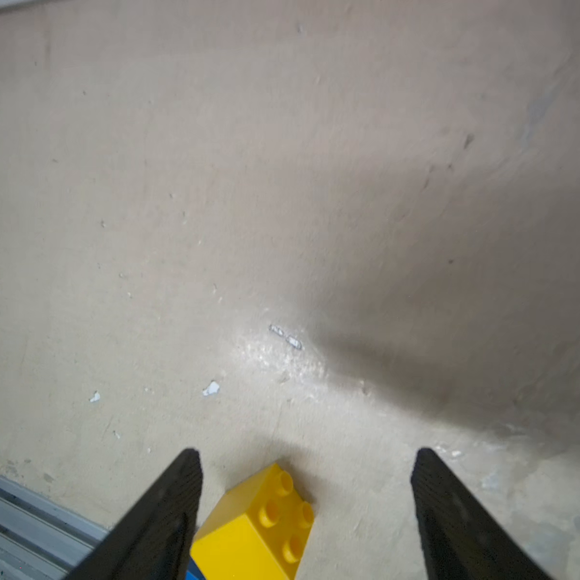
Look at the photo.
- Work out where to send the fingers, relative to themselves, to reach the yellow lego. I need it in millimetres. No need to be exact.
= 22 left, 58 down, 13 forward
